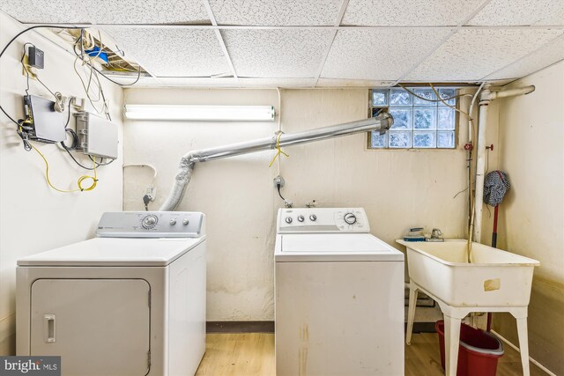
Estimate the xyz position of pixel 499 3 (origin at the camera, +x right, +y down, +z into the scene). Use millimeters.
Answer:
(993, -842, 1234)

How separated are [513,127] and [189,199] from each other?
2.69 meters

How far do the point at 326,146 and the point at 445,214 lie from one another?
3.84 ft

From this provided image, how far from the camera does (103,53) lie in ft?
5.99

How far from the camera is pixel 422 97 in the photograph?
232 cm

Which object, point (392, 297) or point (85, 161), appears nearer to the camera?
point (392, 297)

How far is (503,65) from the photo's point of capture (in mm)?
1870

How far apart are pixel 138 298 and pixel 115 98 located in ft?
5.58

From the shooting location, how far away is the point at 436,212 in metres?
2.31

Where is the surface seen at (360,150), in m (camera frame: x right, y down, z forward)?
(0.68, -0.32, 2.31)

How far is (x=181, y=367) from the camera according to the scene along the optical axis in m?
1.49

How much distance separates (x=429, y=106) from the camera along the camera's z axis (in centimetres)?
235

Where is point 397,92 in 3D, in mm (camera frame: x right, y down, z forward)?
(1009, -837, 2352)

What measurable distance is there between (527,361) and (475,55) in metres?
1.89

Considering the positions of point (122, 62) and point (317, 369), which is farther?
point (122, 62)

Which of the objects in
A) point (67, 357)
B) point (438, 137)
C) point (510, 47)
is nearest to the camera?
point (67, 357)

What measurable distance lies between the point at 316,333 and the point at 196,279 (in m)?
0.84

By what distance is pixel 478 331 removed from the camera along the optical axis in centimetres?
188

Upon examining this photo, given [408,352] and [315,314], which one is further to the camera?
[408,352]

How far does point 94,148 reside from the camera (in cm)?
183

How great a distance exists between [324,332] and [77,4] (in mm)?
1992

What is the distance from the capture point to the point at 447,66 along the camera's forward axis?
189cm

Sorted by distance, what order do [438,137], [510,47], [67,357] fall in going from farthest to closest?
[438,137] → [510,47] → [67,357]
